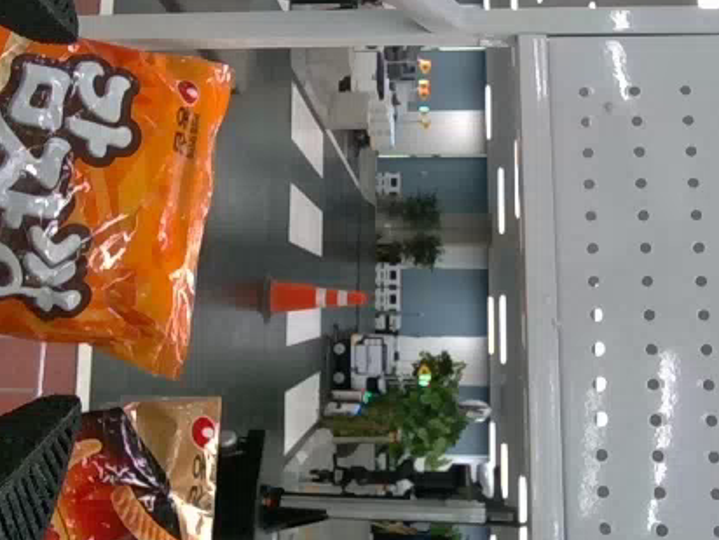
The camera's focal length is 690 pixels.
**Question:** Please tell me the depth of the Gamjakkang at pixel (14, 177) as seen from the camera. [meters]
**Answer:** 0.279

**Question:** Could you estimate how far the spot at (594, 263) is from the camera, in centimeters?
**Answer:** 31.0

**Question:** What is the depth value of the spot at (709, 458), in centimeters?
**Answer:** 29.8

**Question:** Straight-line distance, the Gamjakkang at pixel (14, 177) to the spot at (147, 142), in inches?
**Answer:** 2.3

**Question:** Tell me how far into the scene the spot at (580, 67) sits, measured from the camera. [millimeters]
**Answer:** 317

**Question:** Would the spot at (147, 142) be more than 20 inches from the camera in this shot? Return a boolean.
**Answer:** False

